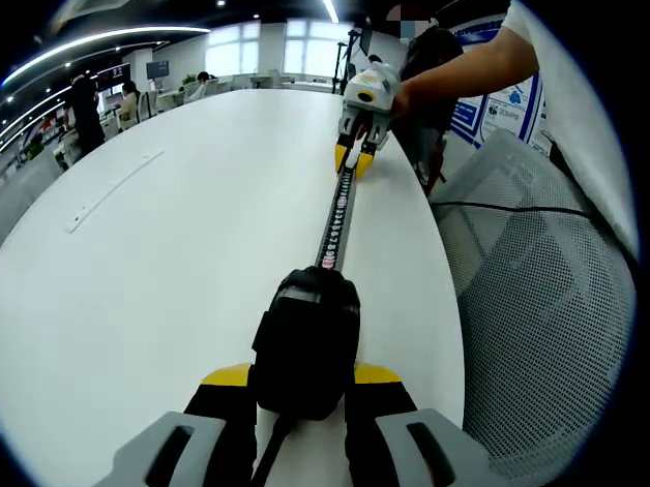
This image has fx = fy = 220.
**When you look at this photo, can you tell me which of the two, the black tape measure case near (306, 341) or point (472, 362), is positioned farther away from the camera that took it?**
Point (472, 362)

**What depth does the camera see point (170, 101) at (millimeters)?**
2307 millimeters

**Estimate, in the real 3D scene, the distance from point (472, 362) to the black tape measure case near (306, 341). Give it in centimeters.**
20.2 centimeters

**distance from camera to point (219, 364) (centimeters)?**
13.5 centimeters

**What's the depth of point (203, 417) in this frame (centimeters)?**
5.0 centimeters

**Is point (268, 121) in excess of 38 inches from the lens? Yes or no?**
No

